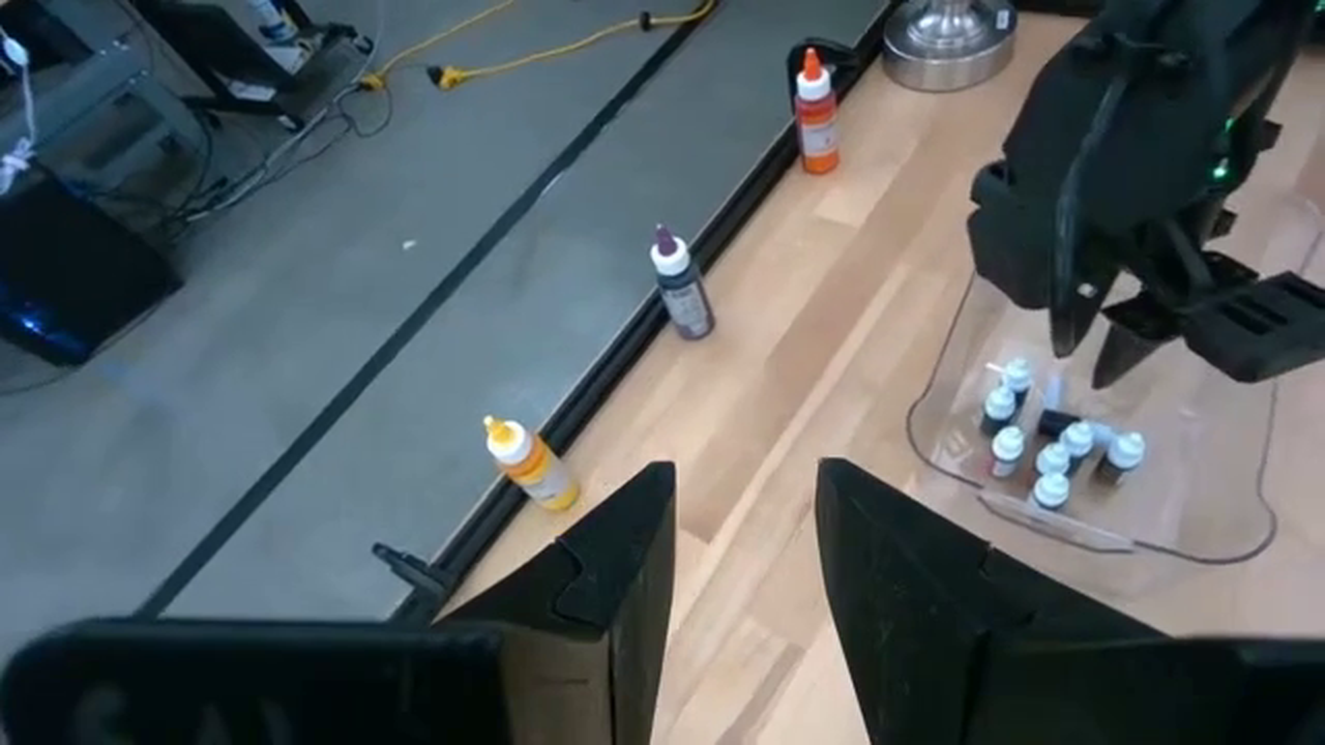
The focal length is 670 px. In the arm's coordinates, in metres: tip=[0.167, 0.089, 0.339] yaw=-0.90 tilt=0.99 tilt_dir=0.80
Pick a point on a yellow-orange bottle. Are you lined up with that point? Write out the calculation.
Yellow-orange bottle: at (526, 458)
Spot straight below the gripper: below the image
Gap right in the image: about -0.163 m
Gap up in the image: about 0.177 m
Image right, in the arm's axes = (cos(yaw), sin(yaw)) = (cos(-0.90), sin(-0.90)) = (0.622, -0.783)
Image up, in the arm's axes = (-sin(yaw), cos(yaw)) = (0.783, 0.622)
Move = gap right * image right + gap up * image up = -0.163 * (0.622, -0.783) + 0.177 * (0.783, 0.622) = (0.037, 0.238) m
Target = tip + move = (0.167, 0.089) + (0.037, 0.238) = (0.204, 0.327) m
Distance to move = sqrt(0.037^2 + 0.238^2) = 0.241 m
Lined up (within 0.02 m)? 0.241 >= 0.02, so no
